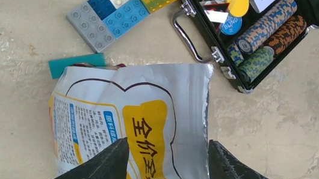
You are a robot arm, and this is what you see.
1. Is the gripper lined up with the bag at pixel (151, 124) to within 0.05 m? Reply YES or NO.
YES.
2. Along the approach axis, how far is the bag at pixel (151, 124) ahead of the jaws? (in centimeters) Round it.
3 cm or so.
